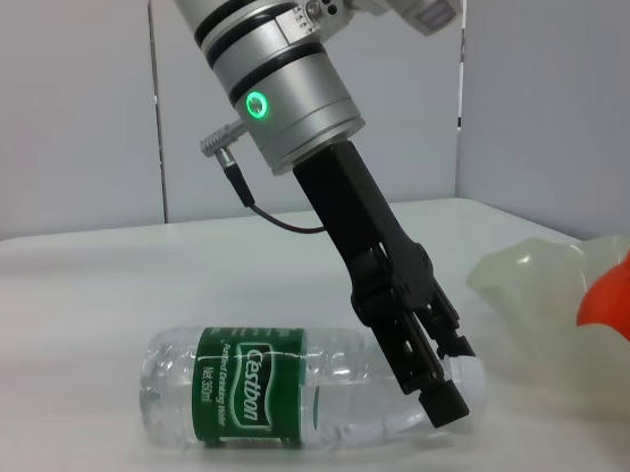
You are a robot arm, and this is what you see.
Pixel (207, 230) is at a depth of 80.4 centimeters.
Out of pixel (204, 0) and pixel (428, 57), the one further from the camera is pixel (428, 57).
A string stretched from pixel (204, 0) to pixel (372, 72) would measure 57.4 centimeters.
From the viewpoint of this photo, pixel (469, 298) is 57.8 centimeters away.
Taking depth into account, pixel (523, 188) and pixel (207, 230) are 38.5 centimeters apart.
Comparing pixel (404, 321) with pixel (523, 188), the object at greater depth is pixel (523, 188).
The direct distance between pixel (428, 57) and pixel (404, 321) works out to 65.7 centimeters.
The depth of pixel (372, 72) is 87.3 centimeters.
